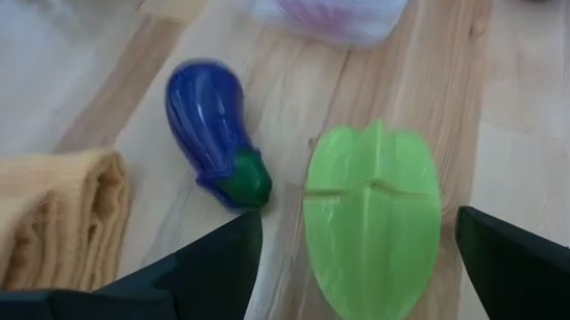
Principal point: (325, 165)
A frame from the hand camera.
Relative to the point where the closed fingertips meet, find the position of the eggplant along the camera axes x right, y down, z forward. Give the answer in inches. (-2.2, -1.3, 1.2)
